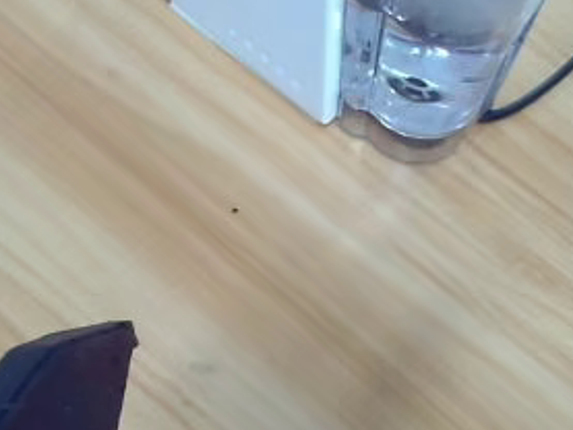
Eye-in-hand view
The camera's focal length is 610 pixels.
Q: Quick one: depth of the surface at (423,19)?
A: 281 mm
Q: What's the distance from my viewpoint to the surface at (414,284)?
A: 338 mm
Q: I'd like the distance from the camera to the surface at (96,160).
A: 376 mm
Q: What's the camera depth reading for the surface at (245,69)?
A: 403 mm
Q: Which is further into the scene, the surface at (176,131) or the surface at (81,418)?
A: The surface at (176,131)
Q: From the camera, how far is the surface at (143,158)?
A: 377 mm
